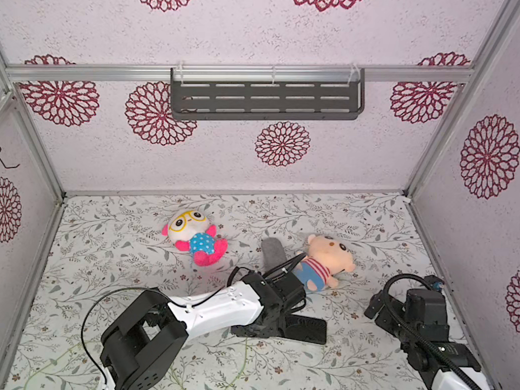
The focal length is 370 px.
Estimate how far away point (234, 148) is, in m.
1.15
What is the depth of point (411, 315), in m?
0.67
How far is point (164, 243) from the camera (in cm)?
111.0
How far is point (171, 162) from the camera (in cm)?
118.6
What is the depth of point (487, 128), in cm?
94.2
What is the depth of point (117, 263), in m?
1.06
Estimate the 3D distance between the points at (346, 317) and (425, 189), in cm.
57.3
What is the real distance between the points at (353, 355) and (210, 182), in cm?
68.8
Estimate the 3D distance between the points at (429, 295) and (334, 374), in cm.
32.7
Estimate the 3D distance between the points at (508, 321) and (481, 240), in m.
0.21
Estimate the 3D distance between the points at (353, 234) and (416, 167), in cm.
32.1
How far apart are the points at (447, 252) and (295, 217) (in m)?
0.45
